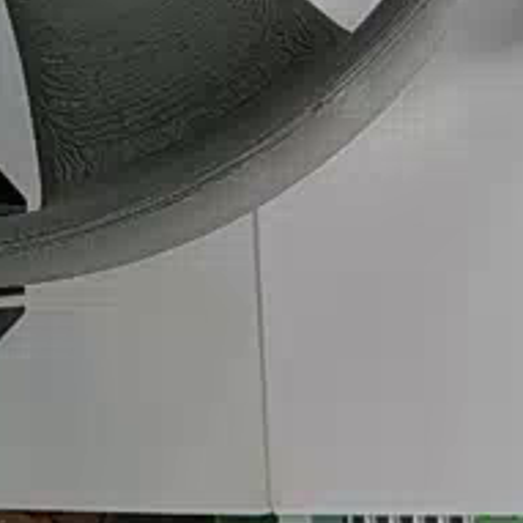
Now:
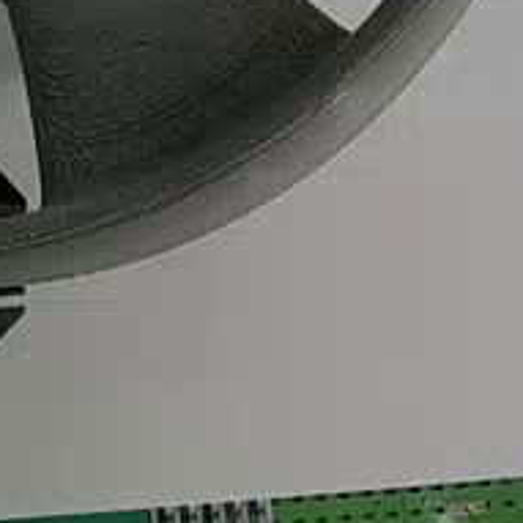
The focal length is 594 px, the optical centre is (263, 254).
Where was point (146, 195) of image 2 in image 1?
moved
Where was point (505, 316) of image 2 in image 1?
out of view
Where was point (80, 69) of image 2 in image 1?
moved
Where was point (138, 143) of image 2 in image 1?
moved
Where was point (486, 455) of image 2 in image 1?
out of view
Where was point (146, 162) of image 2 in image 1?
moved
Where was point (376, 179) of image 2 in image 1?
out of view
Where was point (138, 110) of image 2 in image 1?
moved
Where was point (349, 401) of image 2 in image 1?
out of view
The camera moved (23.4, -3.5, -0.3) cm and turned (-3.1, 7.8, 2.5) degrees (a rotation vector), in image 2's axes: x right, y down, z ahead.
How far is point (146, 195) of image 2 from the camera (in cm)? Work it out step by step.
In image 1: it moved, so can't triangulate
Estimated depth ~ 11.5 cm
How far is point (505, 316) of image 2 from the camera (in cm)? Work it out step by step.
In image 1: out of view, so can't triangulate
Estimated depth ~ 34.5 cm
